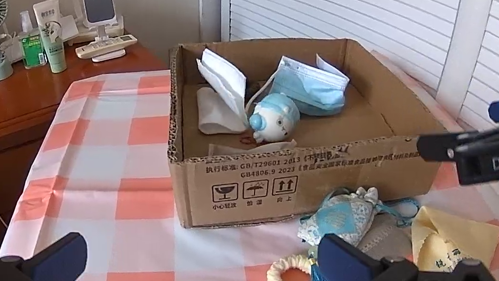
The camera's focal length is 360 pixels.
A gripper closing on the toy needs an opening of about 2.2 in.
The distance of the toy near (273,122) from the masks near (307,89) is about 3.8 in.
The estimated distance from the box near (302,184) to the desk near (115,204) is 6.8 in.
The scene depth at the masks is 16.0 in.
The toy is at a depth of 13.5 in.
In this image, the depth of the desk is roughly 13.1 in.
